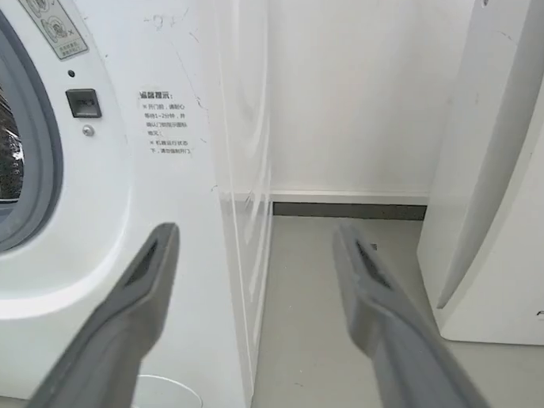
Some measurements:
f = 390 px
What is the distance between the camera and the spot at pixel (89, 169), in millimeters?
about 321 mm
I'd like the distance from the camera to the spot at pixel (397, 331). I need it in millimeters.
about 80 mm
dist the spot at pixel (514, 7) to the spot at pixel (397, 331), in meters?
about 0.47 m
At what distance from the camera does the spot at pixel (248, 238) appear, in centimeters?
about 48 cm
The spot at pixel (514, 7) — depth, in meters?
about 0.42 m
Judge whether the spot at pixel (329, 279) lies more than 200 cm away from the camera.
no
